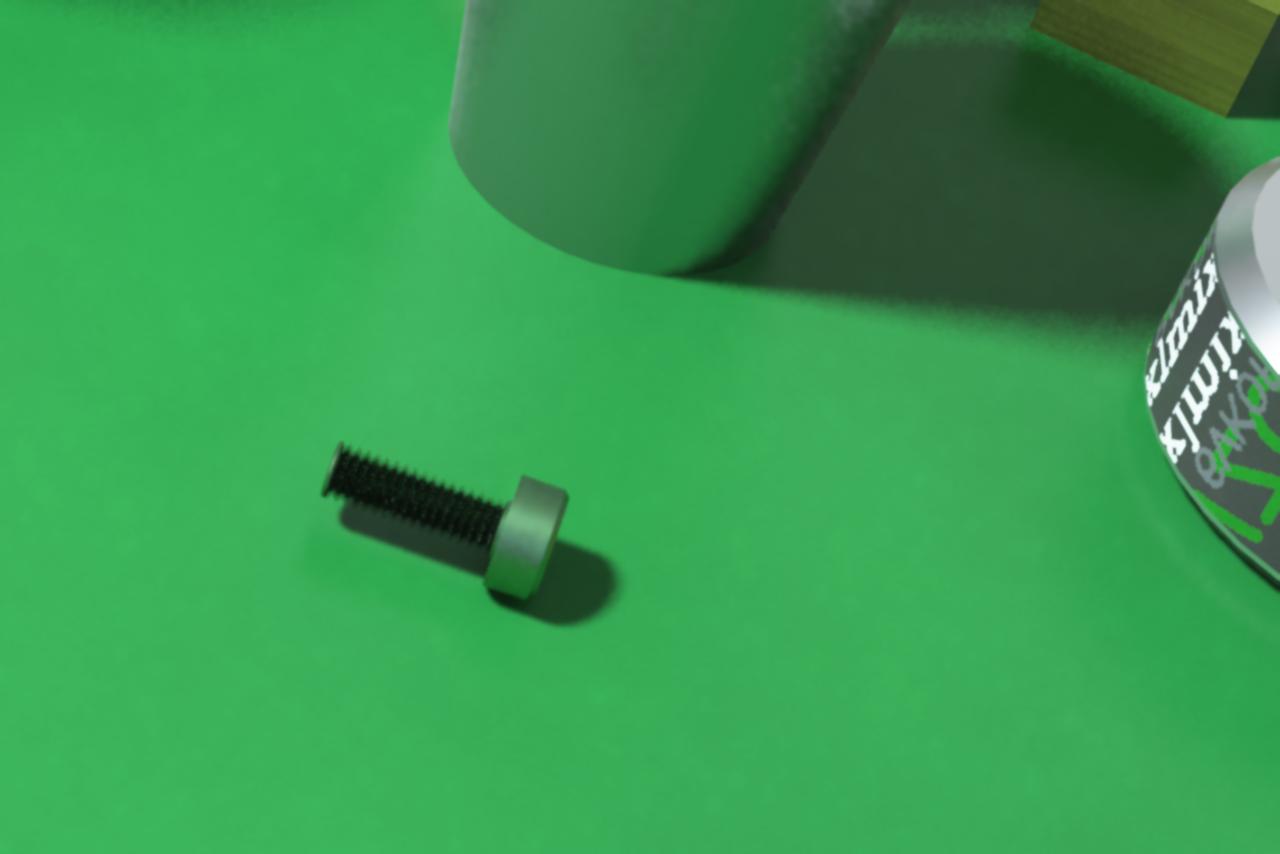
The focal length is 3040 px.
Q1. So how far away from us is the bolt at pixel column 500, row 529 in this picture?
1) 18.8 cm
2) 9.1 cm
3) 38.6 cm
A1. 3)

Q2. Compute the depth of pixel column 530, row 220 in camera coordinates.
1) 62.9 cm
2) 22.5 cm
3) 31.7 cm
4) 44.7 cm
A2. 4)

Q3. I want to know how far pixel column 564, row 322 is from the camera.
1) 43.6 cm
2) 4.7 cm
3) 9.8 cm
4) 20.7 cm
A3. 1)

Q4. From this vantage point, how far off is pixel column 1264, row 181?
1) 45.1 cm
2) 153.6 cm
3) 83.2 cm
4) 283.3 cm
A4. 1)

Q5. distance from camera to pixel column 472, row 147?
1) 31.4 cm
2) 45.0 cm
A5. 2)

